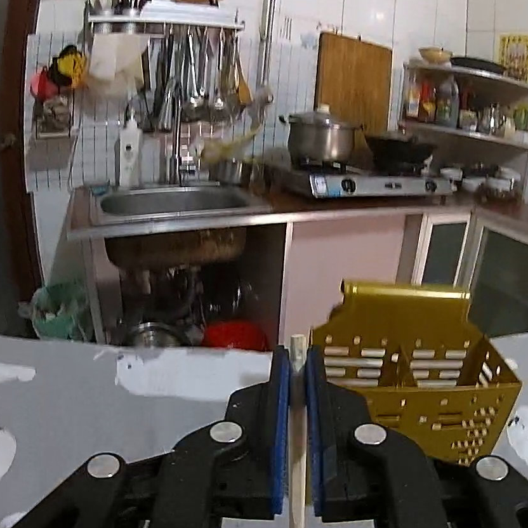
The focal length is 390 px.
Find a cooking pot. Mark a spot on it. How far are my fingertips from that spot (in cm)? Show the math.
Where the fingertips would meet: at (295, 363), depth ~ 13.1 cm
Cooking pot: at (322, 139), depth ~ 129.8 cm
Ahead = object depth - fingertip depth = 129.8 - 13.1 = 116.7 cm
Right of the fingertips ~ 9.0 cm
Down from the fingertips ~ -45.2 cm
Total distance = sqrt(ahead**2 + right**2 + down**2) = sqrt(116.7**2 + 9.0**2 + (-45.2)**2) = 125.5 cm
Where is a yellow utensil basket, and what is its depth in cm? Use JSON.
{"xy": [453, 365], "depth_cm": 30.6}
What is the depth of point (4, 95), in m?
1.026
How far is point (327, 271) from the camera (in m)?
1.329
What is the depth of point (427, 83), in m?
1.838
